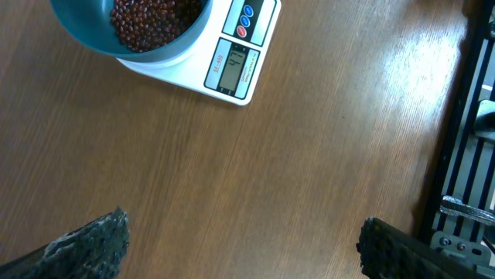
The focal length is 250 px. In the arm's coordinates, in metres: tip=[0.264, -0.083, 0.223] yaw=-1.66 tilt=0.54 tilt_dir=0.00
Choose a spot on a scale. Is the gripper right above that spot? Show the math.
Scale: at (215, 69)
Spot straight below the gripper: (256, 180)
Offset right in the image ~ -0.053 m
Offset up in the image ~ 0.141 m
Image right, in the arm's axes = (cos(yaw), sin(yaw)) = (cos(-1.66), sin(-1.66)) = (-0.089, -0.996)
Image up, in the arm's axes = (-sin(yaw), cos(yaw)) = (0.996, -0.089)
Move = offset right * image right + offset up * image up = -0.053 * (-0.089, -0.996) + 0.141 * (0.996, -0.089) = (0.145, 0.040) m
Goal = tip + move = (0.264, -0.083) + (0.145, 0.040) = (0.409, -0.043) m
Length of the move = sqrt(0.145**2 + 0.040**2) = 0.150 m
Lined up (within 0.02 m)? 0.150 >= 0.02, so no
